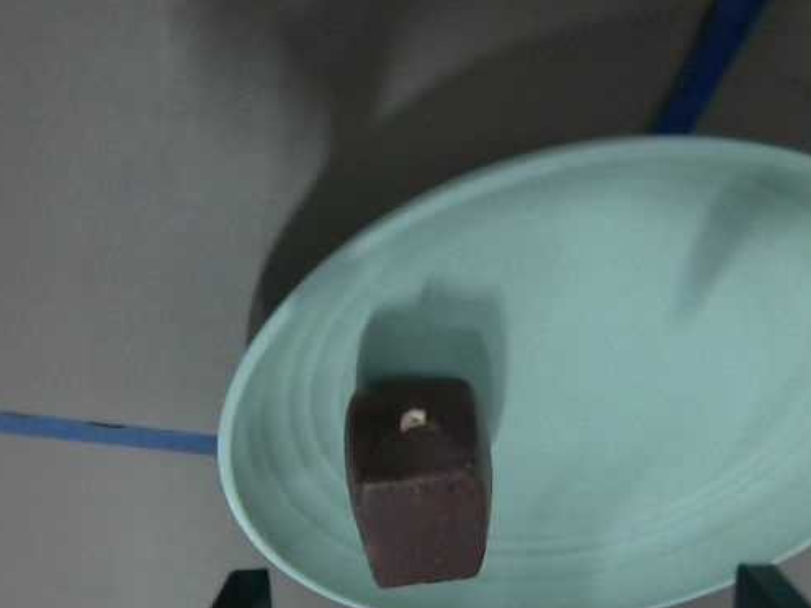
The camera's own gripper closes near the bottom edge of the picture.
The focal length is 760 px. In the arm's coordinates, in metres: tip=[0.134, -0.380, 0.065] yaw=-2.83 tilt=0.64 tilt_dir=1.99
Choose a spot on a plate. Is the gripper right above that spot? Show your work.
Plate: at (698, 330)
Going straight down, the gripper lands at: (482, 480)
Error right in the image ≈ 0.065 m
Error up in the image ≈ 0.005 m
Image right, in the arm's axes = (cos(yaw), sin(yaw)) = (cos(-2.83), sin(-2.83)) = (-0.952, -0.307)
Image up, in the arm's axes = (-sin(yaw), cos(yaw)) = (0.307, -0.952)
Move = error right × image right + error up × image up = 0.065 × (-0.952, -0.307) + 0.005 × (0.307, -0.952) = (-0.060, -0.025) m
Goal = tip + move = (0.134, -0.380) + (-0.060, -0.025) = (0.074, -0.405) m
Distance to move = √((-0.060)² + (-0.025)²) = 0.065 m
Lined up (within 0.02 m)? 0.065 ≥ 0.02, so no
